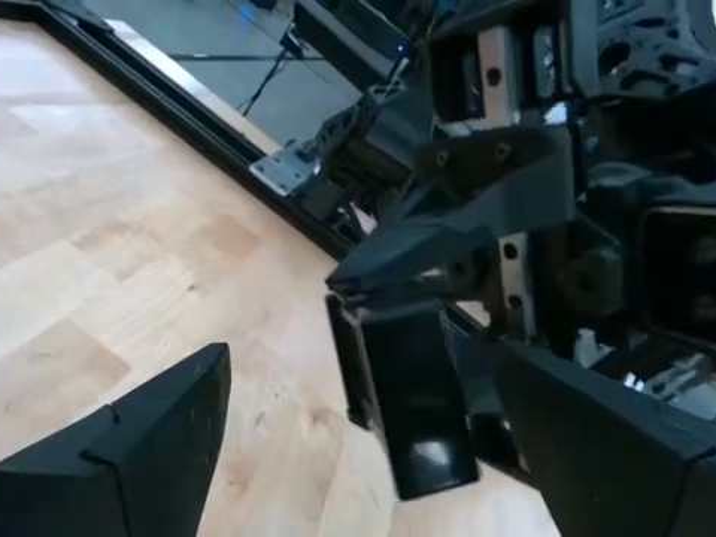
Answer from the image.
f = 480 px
As for the spot at (513, 285) and the spot at (82, 57), the farther away is the spot at (82, 57).
From where the picture was taken, the spot at (237, 313) is about 36 cm away.
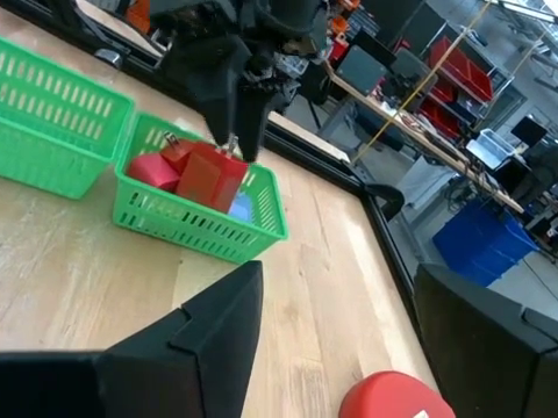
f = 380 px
As for the spot at (414, 246) and the spot at (364, 60), the farther away is the spot at (414, 246).
From where the picture was taken, the spot at (138, 48) is about 55 cm away.
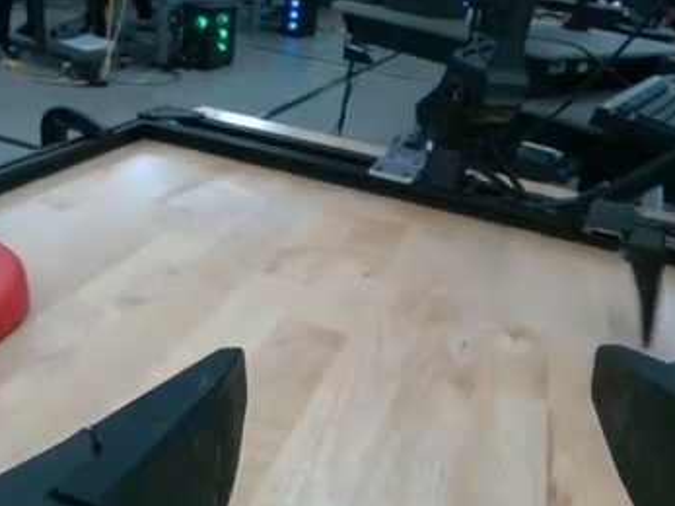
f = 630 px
As for the spot at (248, 304) and the spot at (279, 92), the farther away is the spot at (279, 92).
From where the picture was taken, the spot at (47, 209) is about 55 cm away.
